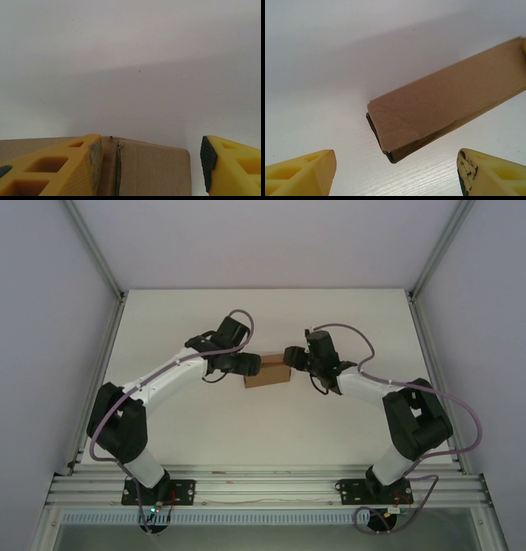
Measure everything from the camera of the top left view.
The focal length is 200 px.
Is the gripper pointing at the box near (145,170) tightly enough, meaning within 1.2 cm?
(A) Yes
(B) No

B

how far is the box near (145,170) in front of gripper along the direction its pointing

9 mm

